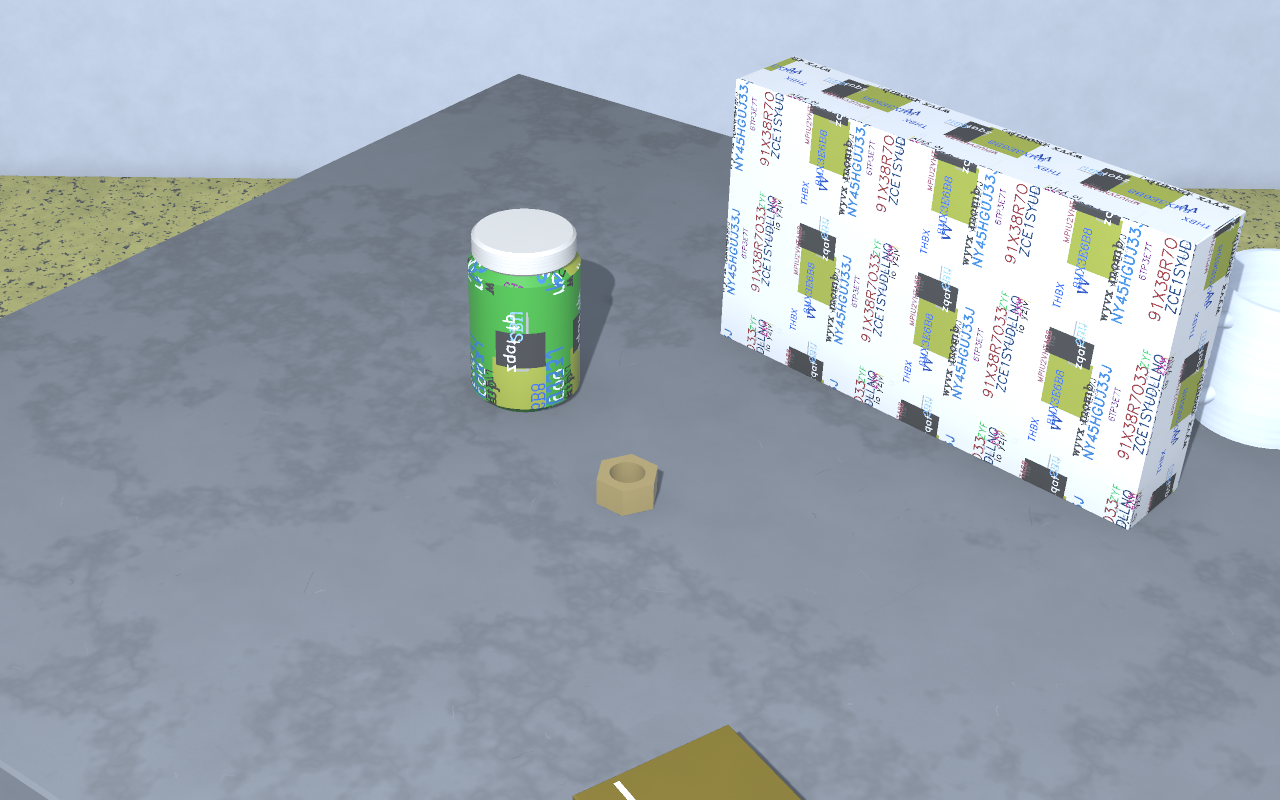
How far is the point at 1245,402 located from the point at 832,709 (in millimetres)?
360

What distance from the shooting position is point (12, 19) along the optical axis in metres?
2.805

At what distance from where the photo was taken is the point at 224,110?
114.39 inches

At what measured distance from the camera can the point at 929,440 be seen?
0.987 meters

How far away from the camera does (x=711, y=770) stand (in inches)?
28.03

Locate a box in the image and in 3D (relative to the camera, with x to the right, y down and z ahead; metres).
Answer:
(975,282), at (0.188, -0.066, 0.923)

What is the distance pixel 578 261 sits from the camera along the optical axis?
97.4 centimetres

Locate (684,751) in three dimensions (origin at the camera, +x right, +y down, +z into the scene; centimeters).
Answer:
(2.0, 15.4, 72.1)

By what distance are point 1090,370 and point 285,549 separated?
44.5 centimetres

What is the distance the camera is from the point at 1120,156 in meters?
3.009

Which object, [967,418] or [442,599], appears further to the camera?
[967,418]

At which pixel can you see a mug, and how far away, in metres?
(1246,355), 0.967 metres

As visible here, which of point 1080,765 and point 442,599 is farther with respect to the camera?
point 442,599

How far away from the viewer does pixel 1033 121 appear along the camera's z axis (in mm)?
2966

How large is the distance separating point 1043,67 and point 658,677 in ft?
7.661

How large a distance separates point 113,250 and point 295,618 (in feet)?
6.733

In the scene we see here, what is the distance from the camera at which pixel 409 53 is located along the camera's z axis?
2.860 meters

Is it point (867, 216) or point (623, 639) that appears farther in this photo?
point (867, 216)

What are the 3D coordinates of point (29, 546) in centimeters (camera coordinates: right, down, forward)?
(-32.6, 7.8, 87.8)
